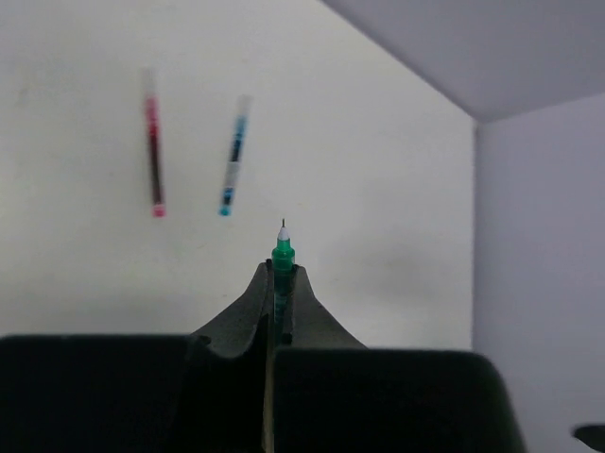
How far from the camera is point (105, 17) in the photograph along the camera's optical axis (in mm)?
330

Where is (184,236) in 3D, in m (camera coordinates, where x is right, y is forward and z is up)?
(-0.116, 0.370, -0.007)

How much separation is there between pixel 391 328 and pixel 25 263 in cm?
49.3

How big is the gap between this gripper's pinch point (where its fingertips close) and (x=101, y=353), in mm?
117

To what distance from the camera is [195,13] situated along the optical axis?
1.276 ft

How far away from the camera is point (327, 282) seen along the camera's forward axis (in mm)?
502

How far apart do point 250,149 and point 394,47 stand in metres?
0.368

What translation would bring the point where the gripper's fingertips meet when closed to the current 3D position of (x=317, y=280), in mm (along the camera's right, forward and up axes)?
(27, 339, -51)

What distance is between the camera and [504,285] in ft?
2.645

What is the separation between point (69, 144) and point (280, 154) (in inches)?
8.94

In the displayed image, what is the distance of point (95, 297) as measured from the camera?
1.031 feet

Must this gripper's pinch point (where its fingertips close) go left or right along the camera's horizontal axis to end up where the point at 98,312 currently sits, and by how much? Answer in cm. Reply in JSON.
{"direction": "left", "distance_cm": 16.8}

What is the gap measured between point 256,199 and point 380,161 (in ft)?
0.832

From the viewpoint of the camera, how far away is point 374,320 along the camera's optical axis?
56.6 centimetres

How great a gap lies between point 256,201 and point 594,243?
673mm

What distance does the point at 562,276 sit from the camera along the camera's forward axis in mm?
730

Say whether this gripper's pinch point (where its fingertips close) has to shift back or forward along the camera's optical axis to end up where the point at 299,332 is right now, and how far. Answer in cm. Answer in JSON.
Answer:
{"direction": "back", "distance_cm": 6.8}

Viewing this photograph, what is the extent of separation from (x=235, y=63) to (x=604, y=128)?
28.71 inches

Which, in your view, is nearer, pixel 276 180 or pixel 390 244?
pixel 276 180

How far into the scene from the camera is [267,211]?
44.0 centimetres

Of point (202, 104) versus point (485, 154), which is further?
point (485, 154)

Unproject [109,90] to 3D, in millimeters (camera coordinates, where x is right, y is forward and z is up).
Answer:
(-172, 329, 125)

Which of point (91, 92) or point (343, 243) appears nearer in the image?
point (91, 92)

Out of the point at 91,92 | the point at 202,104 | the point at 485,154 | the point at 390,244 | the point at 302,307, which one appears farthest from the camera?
the point at 485,154

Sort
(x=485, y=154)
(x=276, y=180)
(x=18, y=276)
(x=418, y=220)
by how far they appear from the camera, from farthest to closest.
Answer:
(x=485, y=154)
(x=418, y=220)
(x=276, y=180)
(x=18, y=276)

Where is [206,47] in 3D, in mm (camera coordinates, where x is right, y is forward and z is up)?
(-102, 396, 196)

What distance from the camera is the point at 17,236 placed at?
0.922ft
